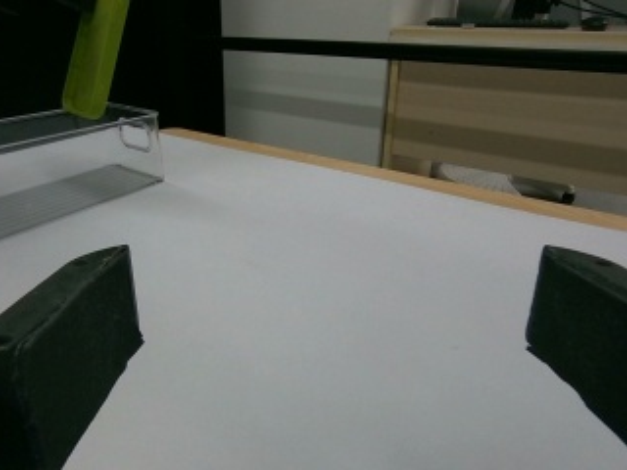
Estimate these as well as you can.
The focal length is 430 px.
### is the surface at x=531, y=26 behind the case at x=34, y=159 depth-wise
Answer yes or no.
yes

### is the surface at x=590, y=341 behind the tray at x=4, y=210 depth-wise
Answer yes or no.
no

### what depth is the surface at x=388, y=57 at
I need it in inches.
~44.8 inches

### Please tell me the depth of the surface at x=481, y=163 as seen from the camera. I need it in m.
~1.454 meters

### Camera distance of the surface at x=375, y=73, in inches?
~57.7 inches

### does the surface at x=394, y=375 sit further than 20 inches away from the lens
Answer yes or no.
no

